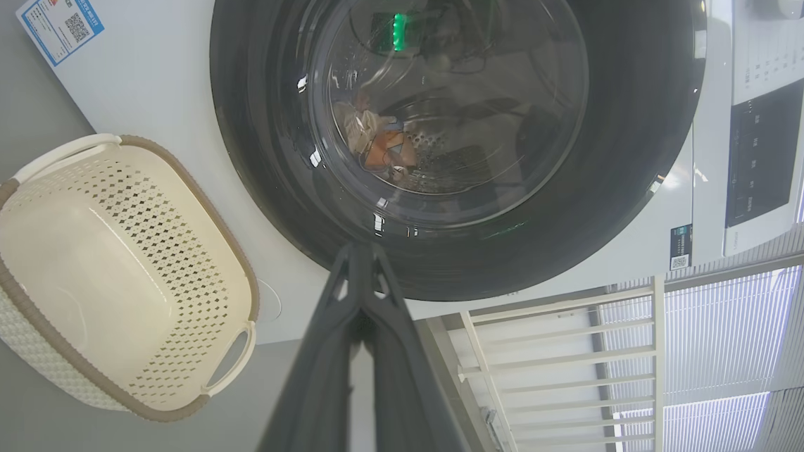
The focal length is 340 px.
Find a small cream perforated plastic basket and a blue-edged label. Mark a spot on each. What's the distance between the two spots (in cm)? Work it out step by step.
Small cream perforated plastic basket: pixel (103, 273), depth ≈ 44.0 cm
Blue-edged label: pixel (63, 21), depth ≈ 38.0 cm
Gap in the image plane ≈ 30.5 cm
Depth gap = 44.0 - 38.0 = 6.0 cm
Straight-line distance = √(gap in the image plane² + depth gap²) = √(30.5² + 6.0²) = 31.1 cm
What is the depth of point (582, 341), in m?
1.573
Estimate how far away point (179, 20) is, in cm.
36.1
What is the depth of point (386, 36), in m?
0.363
